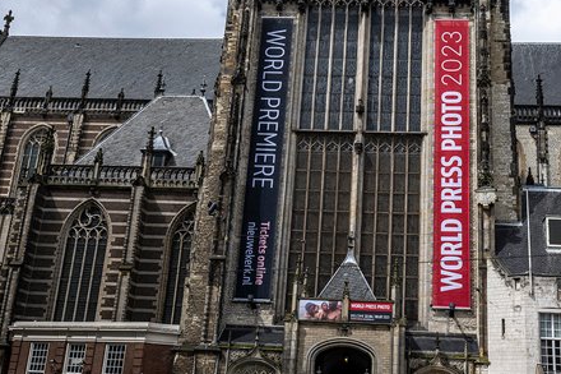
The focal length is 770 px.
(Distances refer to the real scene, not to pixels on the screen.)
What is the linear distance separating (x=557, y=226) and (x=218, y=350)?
13130 mm

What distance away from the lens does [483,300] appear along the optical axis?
27.9 meters

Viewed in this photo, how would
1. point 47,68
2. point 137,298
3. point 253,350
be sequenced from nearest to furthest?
1. point 253,350
2. point 137,298
3. point 47,68

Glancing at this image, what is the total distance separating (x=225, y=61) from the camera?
3184 centimetres

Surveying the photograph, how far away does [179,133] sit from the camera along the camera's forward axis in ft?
128

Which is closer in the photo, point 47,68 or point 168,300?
point 168,300

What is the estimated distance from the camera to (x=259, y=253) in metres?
29.9

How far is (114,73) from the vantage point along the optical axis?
158ft

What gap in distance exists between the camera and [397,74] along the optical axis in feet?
103

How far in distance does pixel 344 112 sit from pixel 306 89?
74.5 inches

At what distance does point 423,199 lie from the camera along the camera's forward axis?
98.1ft

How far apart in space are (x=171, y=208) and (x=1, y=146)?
15054mm

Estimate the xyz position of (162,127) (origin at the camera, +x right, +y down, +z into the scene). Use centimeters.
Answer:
(-593, -309, 3952)

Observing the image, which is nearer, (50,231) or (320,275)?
(320,275)

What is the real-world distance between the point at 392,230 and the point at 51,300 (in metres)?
15.1

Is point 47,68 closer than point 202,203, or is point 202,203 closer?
point 202,203

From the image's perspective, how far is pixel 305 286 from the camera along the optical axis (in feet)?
97.8

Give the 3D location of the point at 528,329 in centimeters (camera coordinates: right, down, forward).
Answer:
(844, 484, 2604)

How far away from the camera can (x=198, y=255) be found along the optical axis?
98.2 ft

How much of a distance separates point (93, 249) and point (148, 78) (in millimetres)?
15089

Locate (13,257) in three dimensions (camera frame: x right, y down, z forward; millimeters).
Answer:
(-11383, 2911, 34614)

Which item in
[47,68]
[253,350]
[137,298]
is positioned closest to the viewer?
[253,350]

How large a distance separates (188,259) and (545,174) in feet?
63.9
